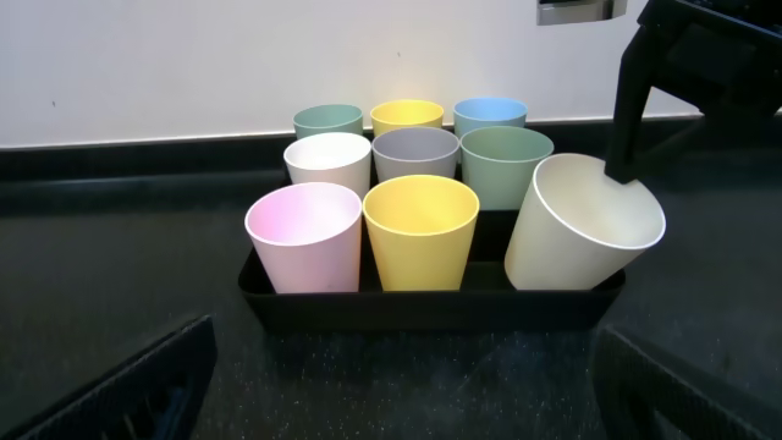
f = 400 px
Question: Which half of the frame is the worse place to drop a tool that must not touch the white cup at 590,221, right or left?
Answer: Right

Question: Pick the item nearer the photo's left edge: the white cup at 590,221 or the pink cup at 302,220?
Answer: The pink cup

